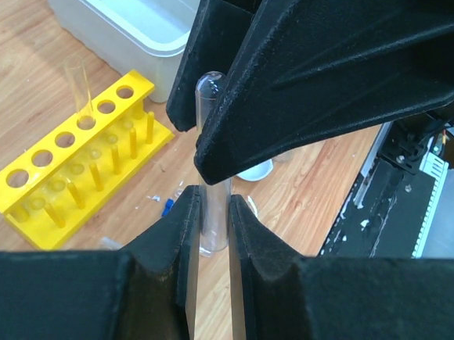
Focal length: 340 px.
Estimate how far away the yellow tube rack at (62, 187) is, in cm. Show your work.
Physical size ≈ 11.1 cm
Edge pixels: (57, 127), (110, 196)
Size in pixels = √((110 - 57)² + (196 - 127)²) = 87 px
Distance = focal length × physical size / size in pixels = 340 × 11.1 / 87 = 43.4 cm
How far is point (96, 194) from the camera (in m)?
0.438
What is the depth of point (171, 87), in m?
0.507
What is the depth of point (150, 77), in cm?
46.9
